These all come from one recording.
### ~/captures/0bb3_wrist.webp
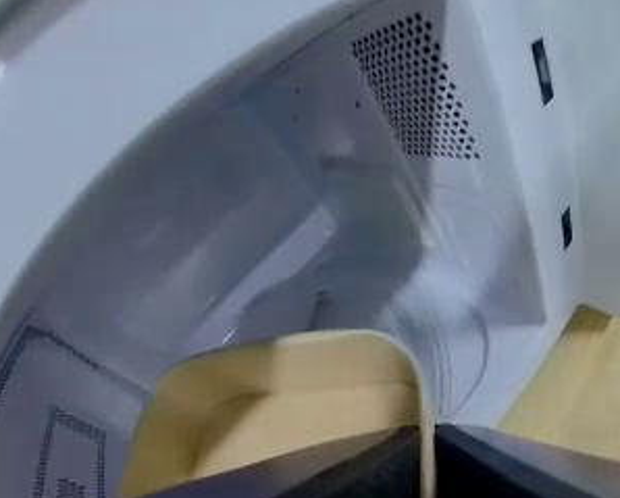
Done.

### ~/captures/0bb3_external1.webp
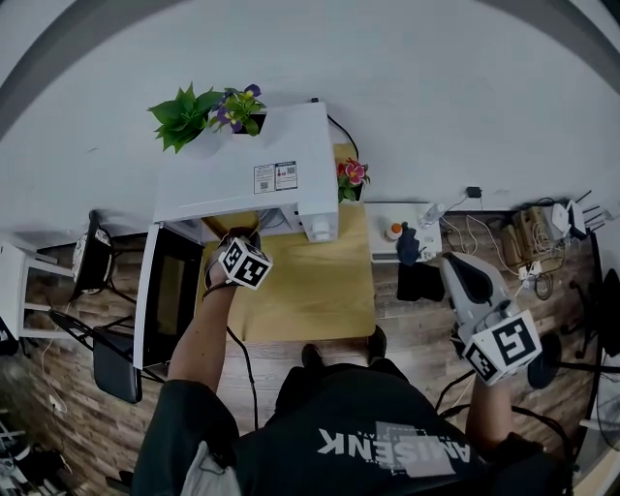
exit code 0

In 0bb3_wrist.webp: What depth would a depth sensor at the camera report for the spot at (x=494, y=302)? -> 181 millimetres.
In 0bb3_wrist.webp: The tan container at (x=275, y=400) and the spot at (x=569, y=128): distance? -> 192 millimetres.
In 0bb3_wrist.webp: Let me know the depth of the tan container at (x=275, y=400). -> 159 millimetres.
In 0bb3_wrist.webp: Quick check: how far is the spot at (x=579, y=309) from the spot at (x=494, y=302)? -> 72 millimetres.
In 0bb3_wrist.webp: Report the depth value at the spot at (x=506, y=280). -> 151 millimetres.
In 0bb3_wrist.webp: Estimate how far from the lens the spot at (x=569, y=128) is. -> 98 millimetres.
